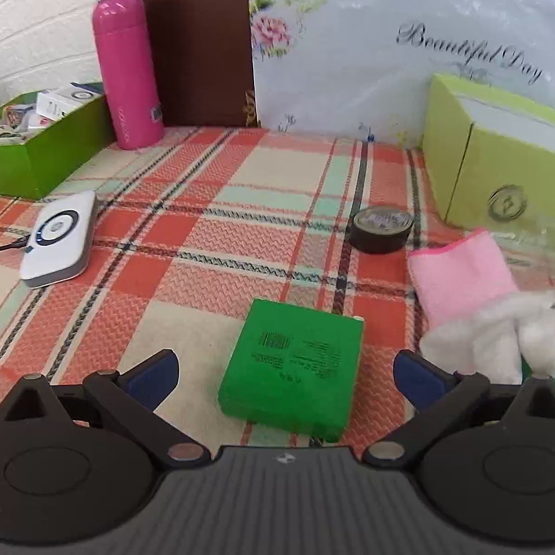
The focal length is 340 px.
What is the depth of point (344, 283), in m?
0.214
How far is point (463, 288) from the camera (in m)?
0.185
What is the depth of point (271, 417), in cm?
14.4
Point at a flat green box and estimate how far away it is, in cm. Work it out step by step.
Position in the image: (294, 371)
Endpoints: (230, 356), (355, 382)
Size in the image = √((355 − 230)² + (382 − 356)²) = 128 px
Physical size ≈ 6.0 cm
Depth = focal length × physical size / size in the image = 340 × 6.0 / 128 = 15.9 cm
